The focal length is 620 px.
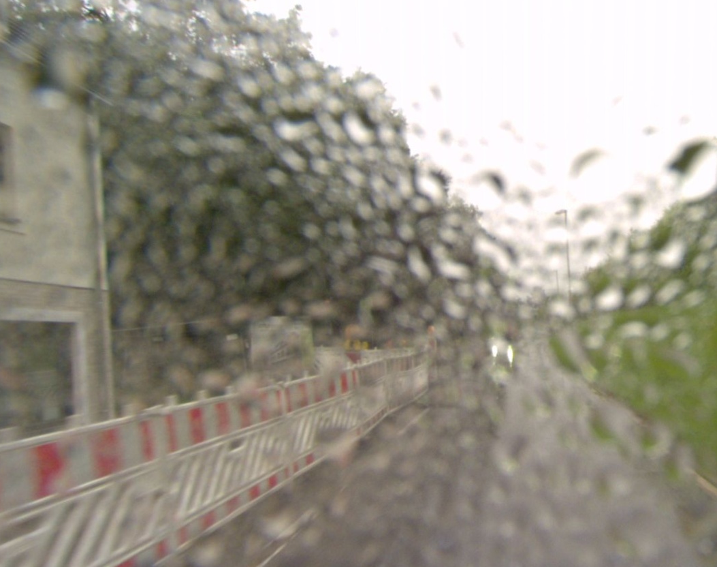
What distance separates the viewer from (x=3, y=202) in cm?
994

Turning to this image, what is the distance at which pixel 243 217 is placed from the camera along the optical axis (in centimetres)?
1724

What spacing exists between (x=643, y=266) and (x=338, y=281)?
14461 mm

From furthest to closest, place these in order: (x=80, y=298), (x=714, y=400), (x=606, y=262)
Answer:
(x=606, y=262)
(x=80, y=298)
(x=714, y=400)

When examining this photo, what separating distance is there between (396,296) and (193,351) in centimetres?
1638

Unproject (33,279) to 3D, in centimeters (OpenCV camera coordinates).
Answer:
(-434, -1, 1021)

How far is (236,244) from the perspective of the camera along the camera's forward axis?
1817cm

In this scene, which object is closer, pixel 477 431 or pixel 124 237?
pixel 477 431

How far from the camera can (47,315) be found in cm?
1036

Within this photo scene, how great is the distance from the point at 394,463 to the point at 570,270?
3009 cm

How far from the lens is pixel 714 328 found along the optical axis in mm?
10672

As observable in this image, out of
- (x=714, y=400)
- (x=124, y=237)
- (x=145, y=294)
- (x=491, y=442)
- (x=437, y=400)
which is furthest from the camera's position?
(x=145, y=294)

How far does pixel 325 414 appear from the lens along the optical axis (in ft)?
23.7

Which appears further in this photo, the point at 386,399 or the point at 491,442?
the point at 386,399

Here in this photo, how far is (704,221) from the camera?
16758 millimetres

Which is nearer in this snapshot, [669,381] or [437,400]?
[669,381]

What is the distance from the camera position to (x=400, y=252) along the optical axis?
27231 millimetres

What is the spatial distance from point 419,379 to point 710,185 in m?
9.82

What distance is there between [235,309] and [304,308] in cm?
416

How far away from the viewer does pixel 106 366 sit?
451 inches

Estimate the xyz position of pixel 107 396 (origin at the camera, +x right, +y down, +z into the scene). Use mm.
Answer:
(-3884, 1902, 11419)

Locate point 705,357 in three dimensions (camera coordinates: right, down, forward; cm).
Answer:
(595, 123, 951)

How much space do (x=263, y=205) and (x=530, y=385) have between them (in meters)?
8.71
